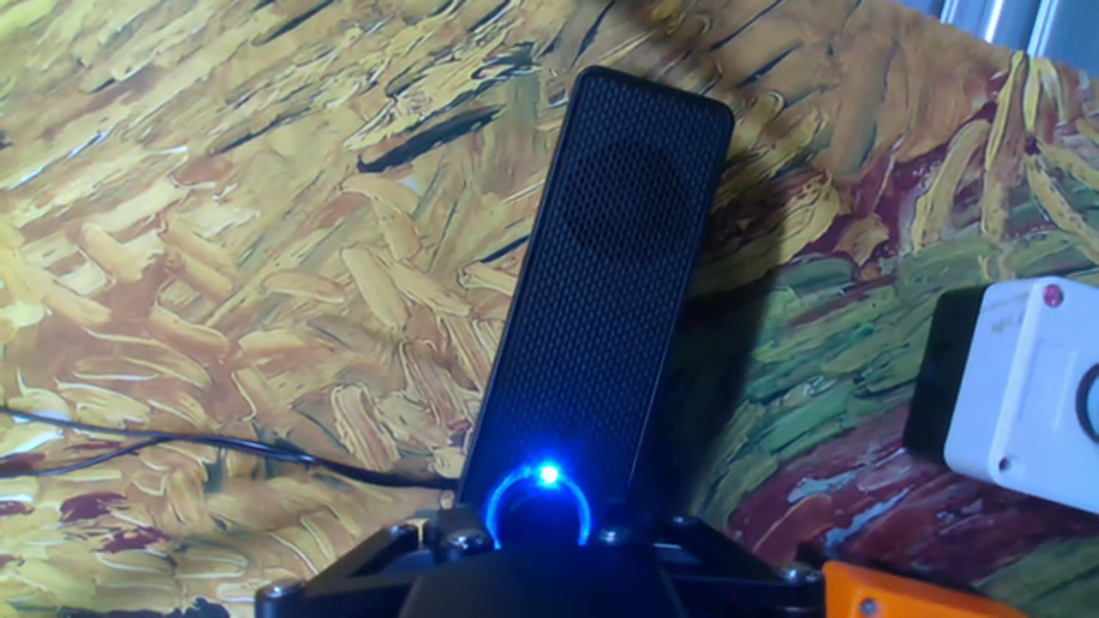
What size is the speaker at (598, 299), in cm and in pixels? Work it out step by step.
Actual size ≈ 14.3 cm
Edges: (546, 482), (660, 84)
Size in pixels = √((660 - 546)² + (482 - 84)²) = 414 px
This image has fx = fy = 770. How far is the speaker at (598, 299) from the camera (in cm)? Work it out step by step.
Depth = focal length × actual size / size in pixels = 770 × 14.3 / 414 = 26.6 cm
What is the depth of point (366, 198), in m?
0.32
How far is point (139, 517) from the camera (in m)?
0.31
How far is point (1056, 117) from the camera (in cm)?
32.2
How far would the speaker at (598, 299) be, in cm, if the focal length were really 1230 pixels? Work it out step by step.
Depth = focal length × actual size / size in pixels = 1230 × 14.3 / 414 = 42.5 cm
